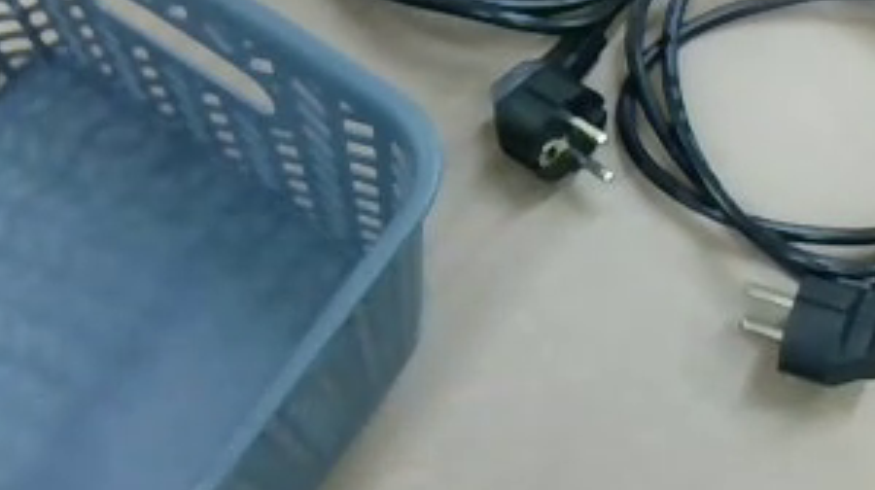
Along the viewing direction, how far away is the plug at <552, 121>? Approximately 36.1 cm
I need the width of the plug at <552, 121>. Approximately 4.1 cm
